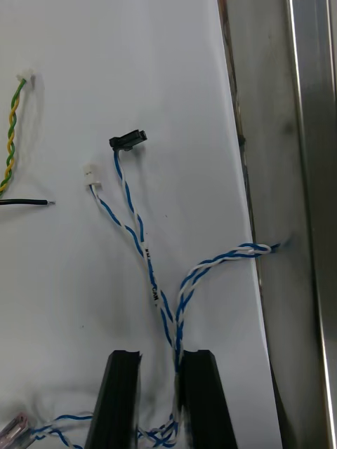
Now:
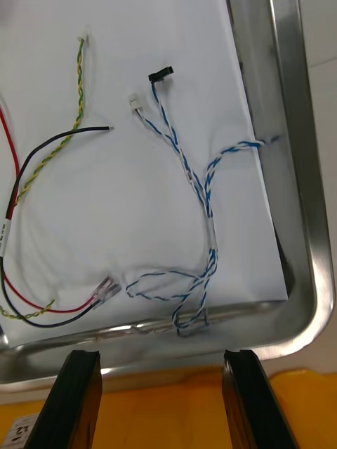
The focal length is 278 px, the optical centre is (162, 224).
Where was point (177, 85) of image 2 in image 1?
[151, 158]
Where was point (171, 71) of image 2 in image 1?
[144, 138]
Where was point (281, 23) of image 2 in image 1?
[311, 100]
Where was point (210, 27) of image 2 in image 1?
[203, 90]
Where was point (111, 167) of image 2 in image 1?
[45, 256]
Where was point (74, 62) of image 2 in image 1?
[9, 106]
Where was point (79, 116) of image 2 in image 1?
[6, 180]
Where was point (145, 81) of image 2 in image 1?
[108, 145]
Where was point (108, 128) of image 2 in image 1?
[46, 203]
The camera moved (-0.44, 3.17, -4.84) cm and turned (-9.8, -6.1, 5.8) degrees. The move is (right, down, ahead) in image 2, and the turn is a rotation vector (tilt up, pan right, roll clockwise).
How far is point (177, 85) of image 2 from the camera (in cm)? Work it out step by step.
In image 1: (151, 158)
Lens distortion: small
Without the rotation = (151, 158) rotated by (9.8, 6.1, -5.8) degrees = (171, 105)
Disparity in y = 105 − 85 = 20 px
Pixels from centre = 105 − 224 = -119 px
Depth = (focal length × move down − pixels from centre × move ahead) / disparity = (278 × 3.17 − (-119) × (-4.84)) / 20 = (881.26 − 575.96) / 20 = 305.3 / 20 = 15.3 cm
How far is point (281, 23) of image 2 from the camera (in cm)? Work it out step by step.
In image 1: (311, 100)
Lens distortion: too large to triangulate
Depth ≈ 11.3 cm
